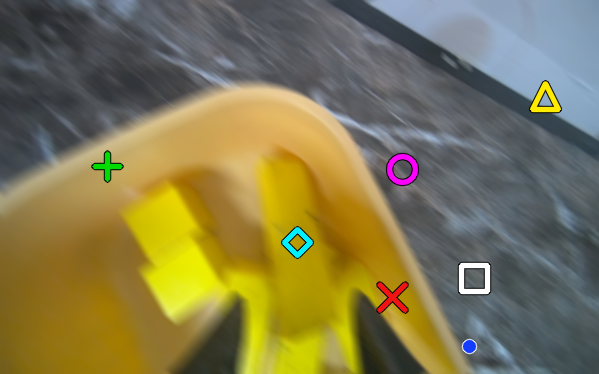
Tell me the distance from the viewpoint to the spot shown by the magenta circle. About 6.6in from the camera.
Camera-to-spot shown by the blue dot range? That's 6.4in.
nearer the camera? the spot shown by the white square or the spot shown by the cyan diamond The spot shown by the cyan diamond, it seems.
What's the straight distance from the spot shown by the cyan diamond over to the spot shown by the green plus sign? Approximately 3.6in.
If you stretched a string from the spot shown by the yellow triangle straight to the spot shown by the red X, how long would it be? Around 10.0in.
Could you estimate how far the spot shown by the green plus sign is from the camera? The camera is 3.3in from the spot shown by the green plus sign.
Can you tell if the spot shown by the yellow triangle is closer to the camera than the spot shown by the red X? No
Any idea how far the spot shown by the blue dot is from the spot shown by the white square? It's about 1.9in.
